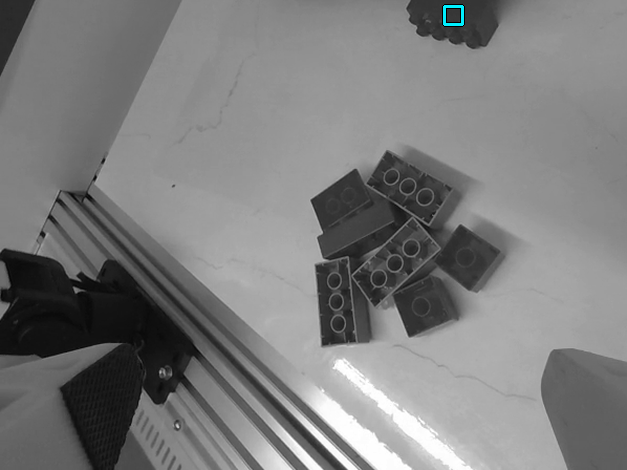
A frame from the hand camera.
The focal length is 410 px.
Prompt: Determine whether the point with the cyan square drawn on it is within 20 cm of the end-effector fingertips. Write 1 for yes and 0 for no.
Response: 0

